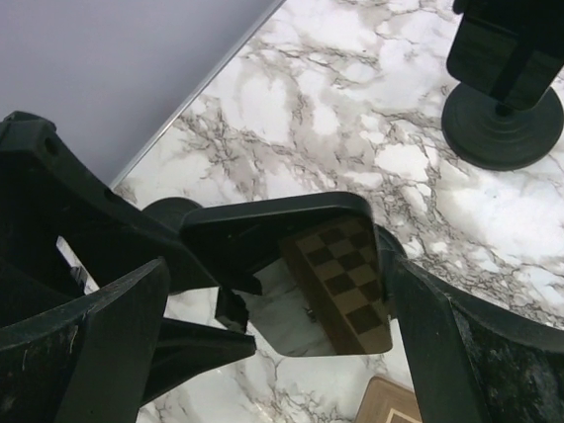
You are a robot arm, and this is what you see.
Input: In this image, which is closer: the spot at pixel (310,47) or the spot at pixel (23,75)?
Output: spot at pixel (23,75)
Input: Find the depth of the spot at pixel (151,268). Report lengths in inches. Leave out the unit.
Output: 5.5
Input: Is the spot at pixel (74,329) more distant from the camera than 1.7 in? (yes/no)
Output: Yes.
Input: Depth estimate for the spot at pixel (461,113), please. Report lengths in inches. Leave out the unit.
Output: 15.3
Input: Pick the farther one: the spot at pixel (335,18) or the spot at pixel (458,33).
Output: spot at pixel (335,18)
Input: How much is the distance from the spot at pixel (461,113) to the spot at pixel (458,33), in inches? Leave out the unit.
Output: 5.5
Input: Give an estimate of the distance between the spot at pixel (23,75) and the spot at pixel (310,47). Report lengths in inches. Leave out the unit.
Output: 12.4
